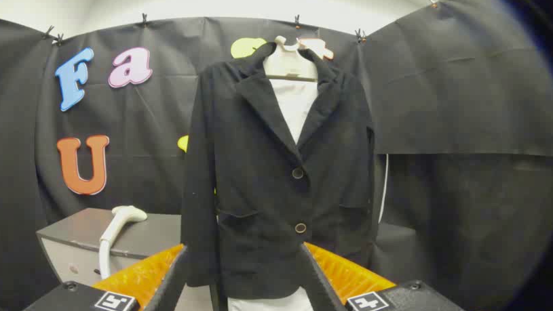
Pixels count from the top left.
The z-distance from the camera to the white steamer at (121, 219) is 47.1cm.
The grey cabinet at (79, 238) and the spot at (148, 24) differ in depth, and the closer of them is the grey cabinet at (79, 238).
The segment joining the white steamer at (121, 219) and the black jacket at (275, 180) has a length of 45.5cm.
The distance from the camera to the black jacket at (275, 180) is 41.9cm.
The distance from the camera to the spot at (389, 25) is 80.4cm.
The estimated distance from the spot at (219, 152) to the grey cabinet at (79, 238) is 44.4cm.
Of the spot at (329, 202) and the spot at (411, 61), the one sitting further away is the spot at (411, 61).
